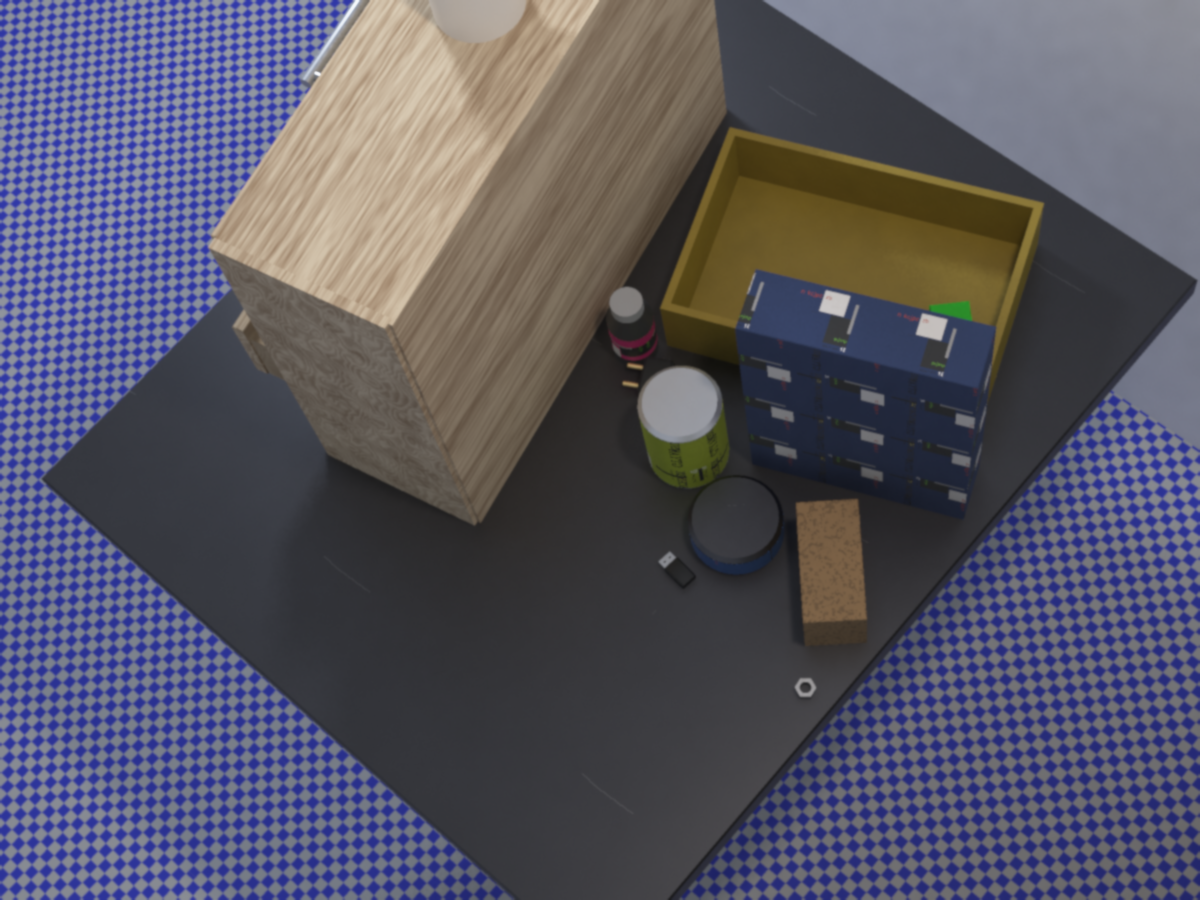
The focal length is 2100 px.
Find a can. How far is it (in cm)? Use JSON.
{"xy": [736, 524], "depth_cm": 185.5}
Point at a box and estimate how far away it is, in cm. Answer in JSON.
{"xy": [831, 572], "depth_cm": 179.7}
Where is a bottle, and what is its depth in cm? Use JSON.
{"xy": [631, 327], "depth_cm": 190.4}
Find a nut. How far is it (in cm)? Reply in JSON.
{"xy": [801, 684], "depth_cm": 181.9}
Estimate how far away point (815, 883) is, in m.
2.498
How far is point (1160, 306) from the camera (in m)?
1.931
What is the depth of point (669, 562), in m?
1.878
